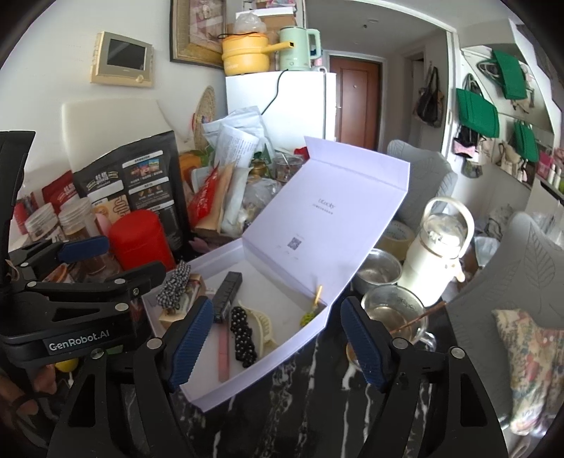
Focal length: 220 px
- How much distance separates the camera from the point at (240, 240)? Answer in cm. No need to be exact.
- about 42 centimetres
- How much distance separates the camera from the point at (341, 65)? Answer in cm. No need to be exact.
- about 263 centimetres
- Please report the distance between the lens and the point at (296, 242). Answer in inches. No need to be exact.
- about 14 inches
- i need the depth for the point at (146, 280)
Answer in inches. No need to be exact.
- about 5 inches
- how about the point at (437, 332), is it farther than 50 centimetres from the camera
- no
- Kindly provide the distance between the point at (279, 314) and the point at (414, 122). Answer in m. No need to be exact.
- about 2.86 metres
